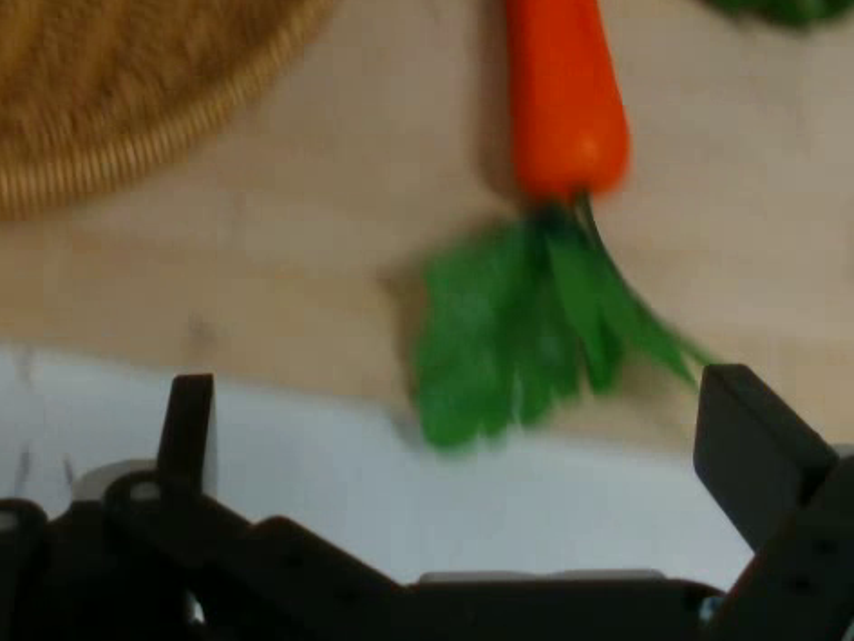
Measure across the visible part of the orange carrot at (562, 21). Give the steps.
Real size ≈ 3.3 cm
Endpoints: (507, 25), (601, 19)
Apparent size = sqrt((601 - 507)^2 + (25 - 19)^2) = 94 px
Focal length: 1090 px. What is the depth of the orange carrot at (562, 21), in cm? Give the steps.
Depth = focal length * real size / apparent size = 1090 * 3.3 / 94 = 38.3 cm
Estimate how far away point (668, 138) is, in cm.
41.5
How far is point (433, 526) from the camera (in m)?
0.375
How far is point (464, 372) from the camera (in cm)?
37.4
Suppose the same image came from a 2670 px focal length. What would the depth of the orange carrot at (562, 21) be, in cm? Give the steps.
Depth = focal length * real size / apparent size = 2670 * 3.3 / 94 = 93.7 cm
